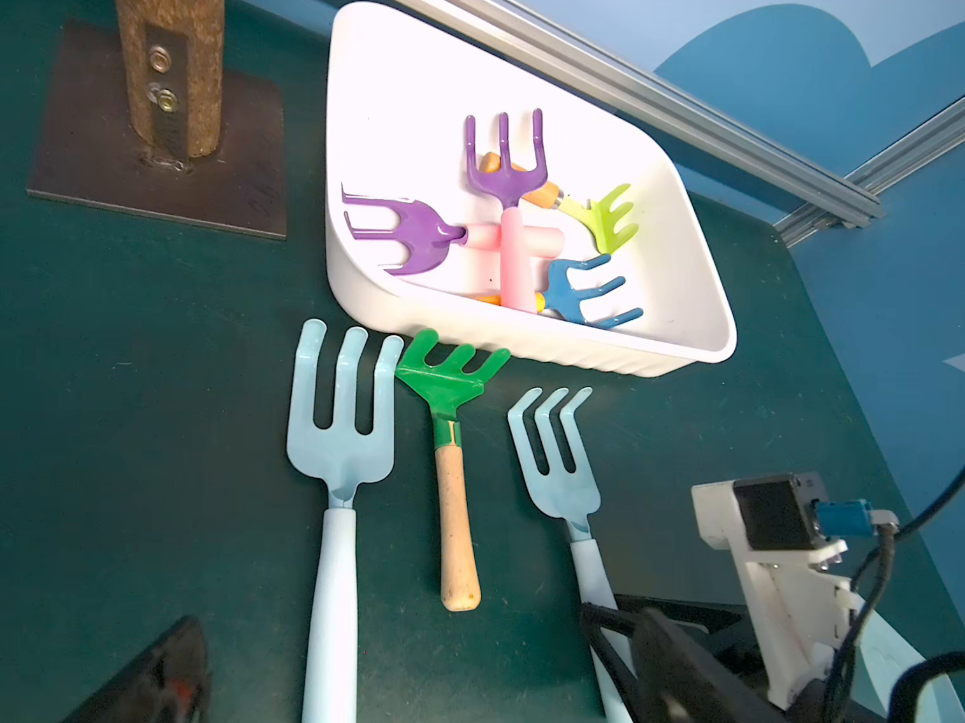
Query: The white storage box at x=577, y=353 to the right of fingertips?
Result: yes
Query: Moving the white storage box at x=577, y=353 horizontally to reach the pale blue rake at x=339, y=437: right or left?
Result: left
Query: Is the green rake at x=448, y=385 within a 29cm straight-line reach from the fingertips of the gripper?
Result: yes
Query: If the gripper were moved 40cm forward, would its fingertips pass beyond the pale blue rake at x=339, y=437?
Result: yes
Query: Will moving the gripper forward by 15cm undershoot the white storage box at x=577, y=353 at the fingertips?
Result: yes
